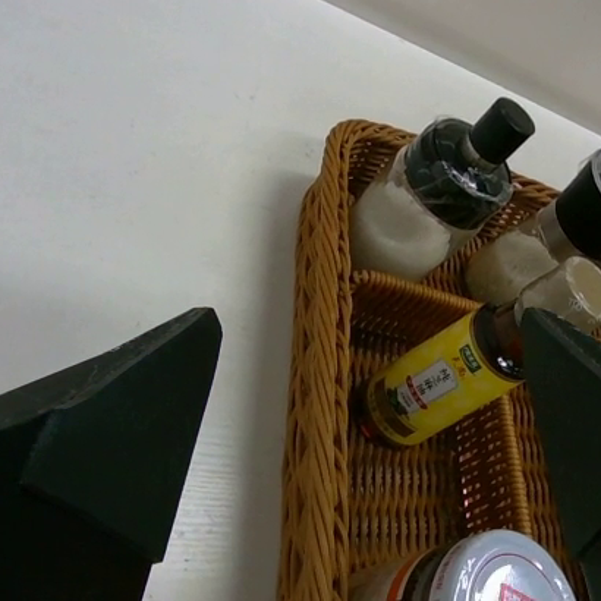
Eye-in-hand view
how far from the pink-lidded jar at (499, 565) are the gripper tips right now
Round it.
11 cm
how far from the yellow label are the gripper tips right now
Round it.
12 cm
